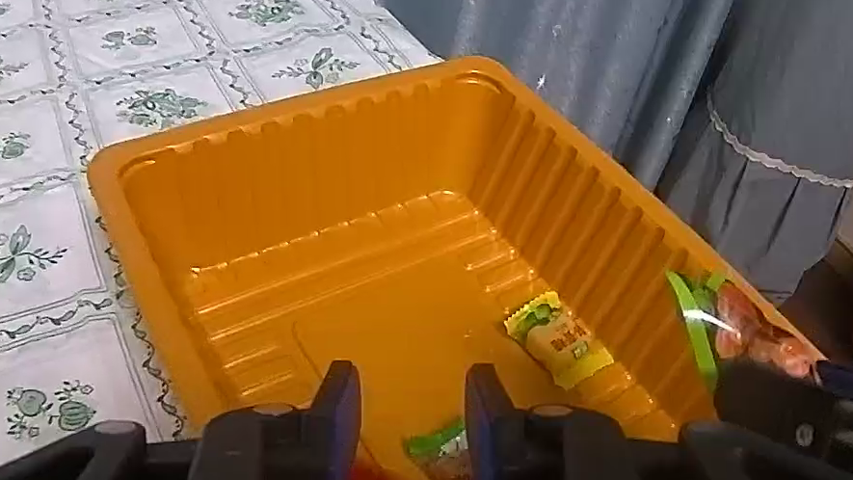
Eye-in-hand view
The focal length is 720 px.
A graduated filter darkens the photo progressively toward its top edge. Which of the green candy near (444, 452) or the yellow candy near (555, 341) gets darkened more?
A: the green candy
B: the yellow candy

B: the yellow candy

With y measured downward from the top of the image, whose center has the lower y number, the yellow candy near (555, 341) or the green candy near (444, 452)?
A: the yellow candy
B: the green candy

A: the yellow candy

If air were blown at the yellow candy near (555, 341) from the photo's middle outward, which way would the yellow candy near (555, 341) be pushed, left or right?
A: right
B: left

A: right

